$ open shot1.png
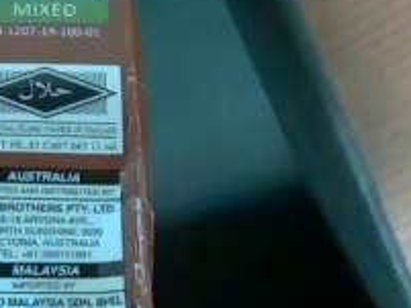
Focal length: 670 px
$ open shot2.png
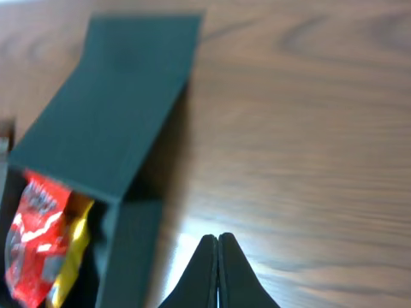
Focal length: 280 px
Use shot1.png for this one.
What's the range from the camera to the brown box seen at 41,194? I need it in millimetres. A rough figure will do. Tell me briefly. Looks like 73 mm.
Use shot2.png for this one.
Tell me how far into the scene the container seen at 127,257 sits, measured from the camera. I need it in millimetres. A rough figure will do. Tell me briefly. Roughly 313 mm from the viewpoint.
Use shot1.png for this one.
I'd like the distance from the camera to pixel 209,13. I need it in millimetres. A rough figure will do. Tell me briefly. Somewhere near 183 mm.
